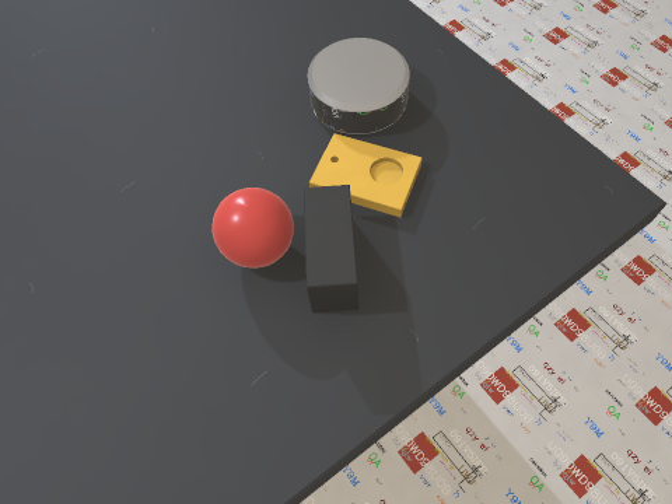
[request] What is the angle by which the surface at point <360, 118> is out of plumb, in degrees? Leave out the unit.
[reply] 1
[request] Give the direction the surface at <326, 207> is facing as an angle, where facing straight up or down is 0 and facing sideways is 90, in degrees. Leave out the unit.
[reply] 0
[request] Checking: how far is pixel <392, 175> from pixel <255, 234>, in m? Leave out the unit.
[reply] 0.13
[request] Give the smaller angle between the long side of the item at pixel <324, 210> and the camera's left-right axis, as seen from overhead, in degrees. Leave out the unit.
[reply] 87
